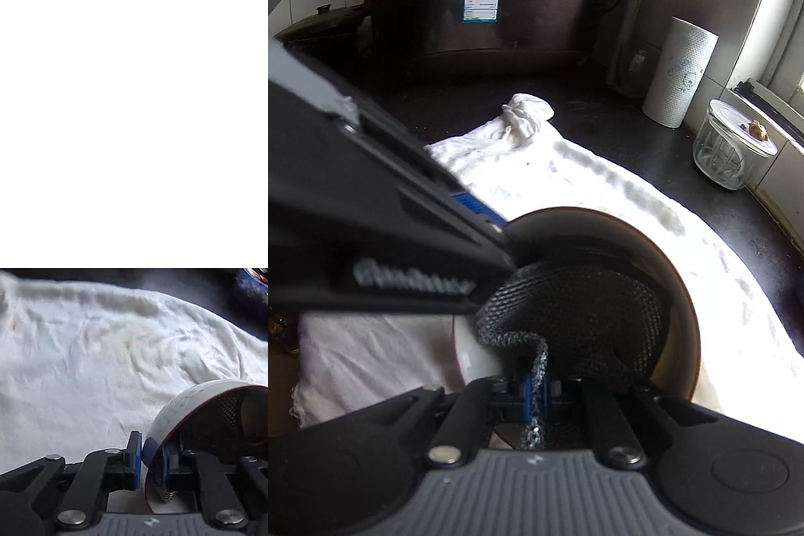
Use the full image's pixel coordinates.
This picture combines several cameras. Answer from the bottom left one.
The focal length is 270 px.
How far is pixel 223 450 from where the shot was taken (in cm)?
17.0

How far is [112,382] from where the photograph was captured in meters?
0.236

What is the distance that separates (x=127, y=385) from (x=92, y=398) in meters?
0.035

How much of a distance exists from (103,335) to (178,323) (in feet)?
0.320

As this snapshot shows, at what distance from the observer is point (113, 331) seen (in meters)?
0.263

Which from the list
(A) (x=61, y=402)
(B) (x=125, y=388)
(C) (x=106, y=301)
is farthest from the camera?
(C) (x=106, y=301)

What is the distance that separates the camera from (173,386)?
25.5cm

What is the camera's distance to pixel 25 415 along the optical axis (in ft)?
0.640

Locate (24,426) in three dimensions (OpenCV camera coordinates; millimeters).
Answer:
(-83, 20, 191)

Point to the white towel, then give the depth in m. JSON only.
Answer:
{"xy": [44, 368], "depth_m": 0.219}

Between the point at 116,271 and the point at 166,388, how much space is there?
0.587 feet

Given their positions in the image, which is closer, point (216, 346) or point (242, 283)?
point (216, 346)

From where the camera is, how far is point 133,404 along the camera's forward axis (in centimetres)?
23.3

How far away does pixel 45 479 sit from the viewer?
80mm

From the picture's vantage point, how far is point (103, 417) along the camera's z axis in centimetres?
21.8

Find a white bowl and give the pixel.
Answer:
[181,407]

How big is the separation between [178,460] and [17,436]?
0.432ft

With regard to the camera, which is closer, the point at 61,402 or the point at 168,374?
the point at 61,402

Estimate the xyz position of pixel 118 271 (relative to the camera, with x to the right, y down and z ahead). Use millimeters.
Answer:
(-22, -169, 320)
